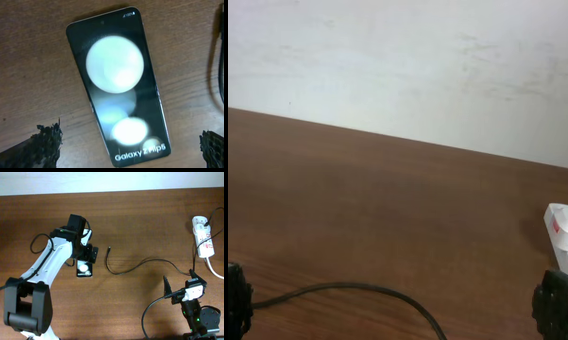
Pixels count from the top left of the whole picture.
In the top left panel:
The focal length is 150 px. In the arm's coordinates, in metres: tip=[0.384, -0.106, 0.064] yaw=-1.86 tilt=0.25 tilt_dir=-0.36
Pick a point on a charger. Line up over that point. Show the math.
Charger: pixel (222, 87)
Spot straight below the gripper: (132, 104)
Gap right in the image ≈ 0.093 m
Gap up in the image ≈ 0.018 m
Image right, in the arm's axes = (cos(yaw), sin(yaw)) = (cos(-1.86), sin(-1.86)) = (-0.285, -0.958)
Image up, in the arm's axes = (-sin(yaw), cos(yaw)) = (0.958, -0.285)
Move = gap right * image right + gap up * image up = 0.093 * (-0.285, -0.958) + 0.018 * (0.958, -0.285) = (-0.009, -0.094) m
New position = tip + move = (0.384, -0.106) + (-0.009, -0.094) = (0.375, -0.200) m
Length of the move = sqrt((-0.009)^2 + (-0.094)^2) = 0.094 m
Lined up before the move (within 0.02 m)? 0.094 >= 0.02, so no
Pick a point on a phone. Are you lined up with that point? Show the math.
Phone: pixel (117, 88)
Spot straight below the gripper: (132, 104)
Gap right in the image ≈ -0.015 m
Gap up in the image ≈ 0.016 m
Image right, in the arm's axes = (cos(yaw), sin(yaw)) = (cos(-1.86), sin(-1.86)) = (-0.285, -0.958)
Image up, in the arm's axes = (-sin(yaw), cos(yaw)) = (0.958, -0.285)
Move = gap right * image right + gap up * image up = -0.015 * (-0.285, -0.958) + 0.016 * (0.958, -0.285) = (0.020, 0.010) m
New position = tip + move = (0.384, -0.106) + (0.020, 0.010) = (0.404, -0.096) m
Length of the move = sqrt(0.020^2 + 0.010^2) = 0.022 m
Lined up (within 0.02 m)? 0.022 >= 0.02, so no
